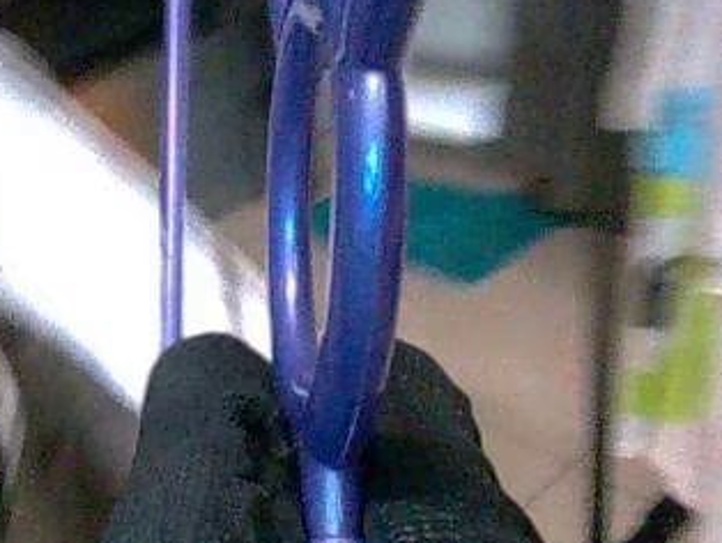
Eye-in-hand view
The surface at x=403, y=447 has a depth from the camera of 7.2 cm.
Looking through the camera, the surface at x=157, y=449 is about 7.0 cm away.
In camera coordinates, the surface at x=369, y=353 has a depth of 6.6 cm.
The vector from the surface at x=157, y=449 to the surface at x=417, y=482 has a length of 2.0 cm.
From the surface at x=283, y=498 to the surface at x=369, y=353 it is 1.2 cm.
